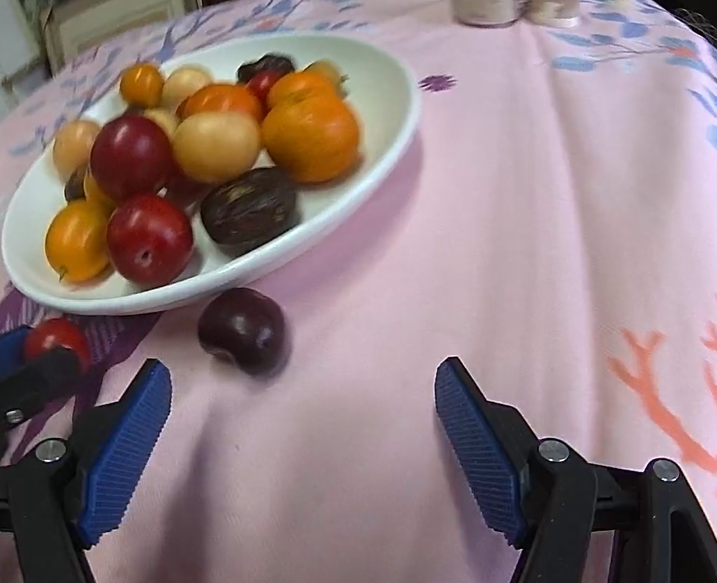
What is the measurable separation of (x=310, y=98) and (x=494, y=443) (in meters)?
0.160

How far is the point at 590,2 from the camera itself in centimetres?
33.9

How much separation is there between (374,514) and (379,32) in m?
0.372

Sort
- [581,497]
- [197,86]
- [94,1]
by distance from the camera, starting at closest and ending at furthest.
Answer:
1. [581,497]
2. [197,86]
3. [94,1]

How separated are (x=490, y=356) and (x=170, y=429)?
0.119 meters

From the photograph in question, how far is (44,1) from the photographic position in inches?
37.95

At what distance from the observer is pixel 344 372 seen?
0.496 ft

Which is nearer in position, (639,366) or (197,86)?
(639,366)

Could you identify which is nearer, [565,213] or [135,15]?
[565,213]

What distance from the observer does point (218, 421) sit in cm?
14.5

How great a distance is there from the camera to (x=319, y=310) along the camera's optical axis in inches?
6.65

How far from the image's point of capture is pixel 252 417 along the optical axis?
0.145m

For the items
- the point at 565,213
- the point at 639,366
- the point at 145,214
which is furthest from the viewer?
the point at 565,213

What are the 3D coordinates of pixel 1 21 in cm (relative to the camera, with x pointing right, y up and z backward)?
(-116.3, 87.9, -82.8)

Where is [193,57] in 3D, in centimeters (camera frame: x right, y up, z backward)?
(-12.8, 18.6, -28.7)

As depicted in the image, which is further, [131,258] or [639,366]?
[131,258]

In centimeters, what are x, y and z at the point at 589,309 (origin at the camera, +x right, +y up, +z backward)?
(8.8, -0.8, -14.5)

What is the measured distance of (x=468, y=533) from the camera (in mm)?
110

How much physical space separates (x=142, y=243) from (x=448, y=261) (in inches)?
4.87

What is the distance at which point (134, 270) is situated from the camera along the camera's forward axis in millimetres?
158

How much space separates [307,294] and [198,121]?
91 millimetres

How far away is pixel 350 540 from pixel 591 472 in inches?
2.96

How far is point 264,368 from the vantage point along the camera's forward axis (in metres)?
0.145
